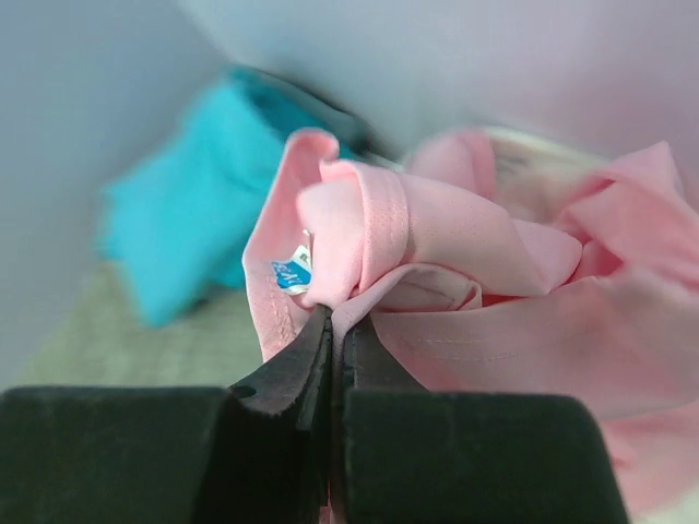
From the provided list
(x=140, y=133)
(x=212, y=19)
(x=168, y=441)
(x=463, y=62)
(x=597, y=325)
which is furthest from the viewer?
(x=140, y=133)

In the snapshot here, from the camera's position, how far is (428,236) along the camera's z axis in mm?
136

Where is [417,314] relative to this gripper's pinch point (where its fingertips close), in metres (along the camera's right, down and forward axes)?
(0.026, 0.001, 0.001)

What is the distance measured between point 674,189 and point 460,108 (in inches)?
6.92

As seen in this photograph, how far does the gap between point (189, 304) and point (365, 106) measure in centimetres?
27.9

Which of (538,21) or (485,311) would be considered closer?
(485,311)

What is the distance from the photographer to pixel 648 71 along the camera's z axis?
0.21 meters

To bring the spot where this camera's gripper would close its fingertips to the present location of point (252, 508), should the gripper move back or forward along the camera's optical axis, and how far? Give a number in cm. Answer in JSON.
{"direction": "back", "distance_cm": 10.6}

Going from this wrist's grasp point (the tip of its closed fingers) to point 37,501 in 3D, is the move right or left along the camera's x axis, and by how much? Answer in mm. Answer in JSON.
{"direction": "left", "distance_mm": 17}

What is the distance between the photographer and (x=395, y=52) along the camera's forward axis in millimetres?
322

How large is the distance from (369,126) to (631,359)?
352mm

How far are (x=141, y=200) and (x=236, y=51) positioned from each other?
221 mm

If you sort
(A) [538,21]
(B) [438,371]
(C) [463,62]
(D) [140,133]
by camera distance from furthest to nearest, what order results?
(D) [140,133] > (C) [463,62] > (A) [538,21] > (B) [438,371]

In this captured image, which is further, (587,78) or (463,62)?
(463,62)

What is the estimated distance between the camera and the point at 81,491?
0.096 ft

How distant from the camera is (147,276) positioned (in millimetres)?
433

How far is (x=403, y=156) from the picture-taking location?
1.573ft

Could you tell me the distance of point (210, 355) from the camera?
1.444 ft

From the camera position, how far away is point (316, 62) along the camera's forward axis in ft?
1.36

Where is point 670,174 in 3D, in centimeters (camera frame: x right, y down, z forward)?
(14.5, -4.0, 19.8)

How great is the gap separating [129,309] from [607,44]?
1.729 feet

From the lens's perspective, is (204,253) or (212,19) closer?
(204,253)

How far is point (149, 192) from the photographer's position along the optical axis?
1.450 ft

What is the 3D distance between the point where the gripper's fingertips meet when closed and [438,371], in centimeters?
4.0

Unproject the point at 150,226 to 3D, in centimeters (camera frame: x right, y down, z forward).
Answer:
(-21.2, -3.4, 43.5)

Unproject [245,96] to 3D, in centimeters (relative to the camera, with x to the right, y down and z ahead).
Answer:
(-11.2, -16.2, 42.4)

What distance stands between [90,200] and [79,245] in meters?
0.07
